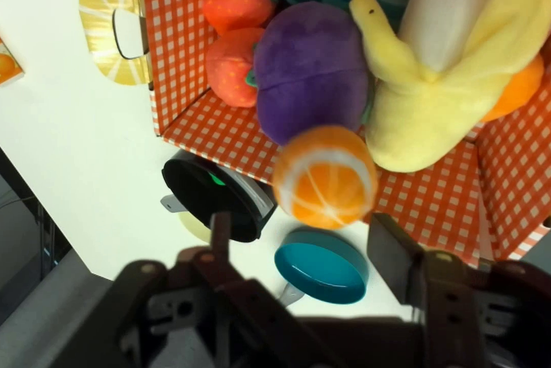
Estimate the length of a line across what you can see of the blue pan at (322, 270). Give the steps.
Real size ≈ 11.0 cm
Opposite edges: (281, 244), (366, 286)
Size in pixels = √((366 − 281)² + (286 − 244)²) = 95 px
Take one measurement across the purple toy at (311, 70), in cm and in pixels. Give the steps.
Real size ≈ 5.9 cm
Opposite edges: (256, 81), (365, 60)
Size in pixels = √((365 − 256)² + (81 − 60)²) = 111 px
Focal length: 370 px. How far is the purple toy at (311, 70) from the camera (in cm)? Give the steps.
Depth = focal length × real size / size in pixels = 370 × 5.9 / 111 = 19.7 cm
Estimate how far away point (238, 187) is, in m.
0.31
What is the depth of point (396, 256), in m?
0.14
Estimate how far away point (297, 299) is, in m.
0.53
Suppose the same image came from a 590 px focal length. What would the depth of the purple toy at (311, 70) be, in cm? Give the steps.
Depth = focal length × real size / size in pixels = 590 × 5.9 / 111 = 31.4 cm
